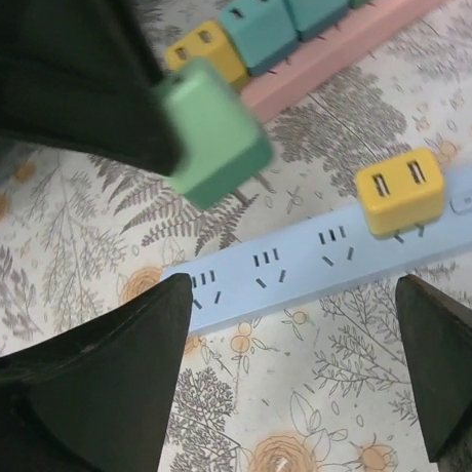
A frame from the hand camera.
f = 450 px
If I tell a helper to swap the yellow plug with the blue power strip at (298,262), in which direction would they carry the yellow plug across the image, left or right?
Left

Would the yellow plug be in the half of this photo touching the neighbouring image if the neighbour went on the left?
No

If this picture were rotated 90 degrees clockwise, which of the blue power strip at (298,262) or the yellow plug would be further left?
The blue power strip

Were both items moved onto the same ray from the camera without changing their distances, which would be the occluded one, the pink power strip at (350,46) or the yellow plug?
The pink power strip

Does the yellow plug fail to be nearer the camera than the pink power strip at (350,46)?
No

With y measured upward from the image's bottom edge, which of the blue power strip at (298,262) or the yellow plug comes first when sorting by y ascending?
The blue power strip

